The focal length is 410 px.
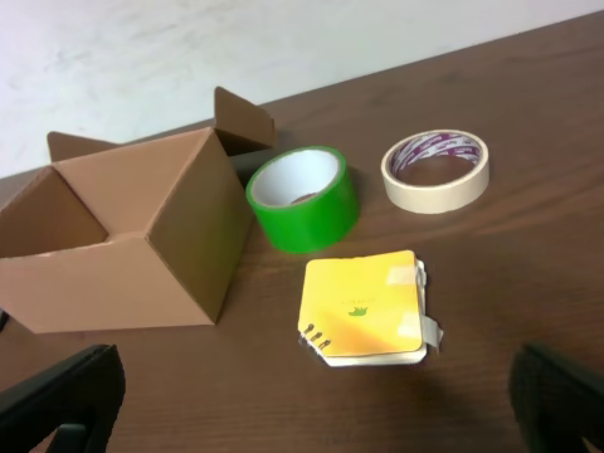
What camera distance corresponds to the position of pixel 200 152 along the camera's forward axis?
0.328m

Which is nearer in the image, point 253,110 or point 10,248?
point 10,248

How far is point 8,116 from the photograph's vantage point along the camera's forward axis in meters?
0.670

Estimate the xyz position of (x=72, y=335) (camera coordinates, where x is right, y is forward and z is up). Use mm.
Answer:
(-199, 359, -95)

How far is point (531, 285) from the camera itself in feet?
0.838

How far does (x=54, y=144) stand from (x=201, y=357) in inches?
11.36

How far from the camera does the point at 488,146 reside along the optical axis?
0.371m

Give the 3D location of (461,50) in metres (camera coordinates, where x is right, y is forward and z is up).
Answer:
(0.215, 0.540, 0.236)

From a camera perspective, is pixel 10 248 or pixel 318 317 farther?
pixel 10 248

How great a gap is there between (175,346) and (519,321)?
24.0 centimetres

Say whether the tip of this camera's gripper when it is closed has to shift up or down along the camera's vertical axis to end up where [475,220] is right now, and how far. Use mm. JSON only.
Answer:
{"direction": "up", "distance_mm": 39}

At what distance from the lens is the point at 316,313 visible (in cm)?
27.8

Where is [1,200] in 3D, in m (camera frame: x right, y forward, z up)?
(-0.471, 0.650, 0.041)

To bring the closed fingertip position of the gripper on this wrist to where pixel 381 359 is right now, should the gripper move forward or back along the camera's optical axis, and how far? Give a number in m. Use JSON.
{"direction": "forward", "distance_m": 0.150}

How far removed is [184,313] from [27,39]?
52.0cm

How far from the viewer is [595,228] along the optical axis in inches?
10.66

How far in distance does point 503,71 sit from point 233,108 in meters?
0.316

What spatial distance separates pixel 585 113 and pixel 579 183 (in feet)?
0.334

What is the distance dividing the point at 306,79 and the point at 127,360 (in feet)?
1.449

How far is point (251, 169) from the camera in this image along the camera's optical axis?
0.476 meters

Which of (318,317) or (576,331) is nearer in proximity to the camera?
(576,331)

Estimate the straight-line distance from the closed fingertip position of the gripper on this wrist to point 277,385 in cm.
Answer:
18.0

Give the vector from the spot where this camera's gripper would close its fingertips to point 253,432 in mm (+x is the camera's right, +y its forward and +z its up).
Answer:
(-31, 149, -88)

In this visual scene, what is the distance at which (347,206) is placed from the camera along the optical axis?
33.9cm

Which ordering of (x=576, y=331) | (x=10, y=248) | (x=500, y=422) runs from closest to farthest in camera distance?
(x=500, y=422)
(x=576, y=331)
(x=10, y=248)

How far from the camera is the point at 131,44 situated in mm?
575

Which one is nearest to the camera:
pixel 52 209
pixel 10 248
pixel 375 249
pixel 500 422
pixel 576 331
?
pixel 500 422
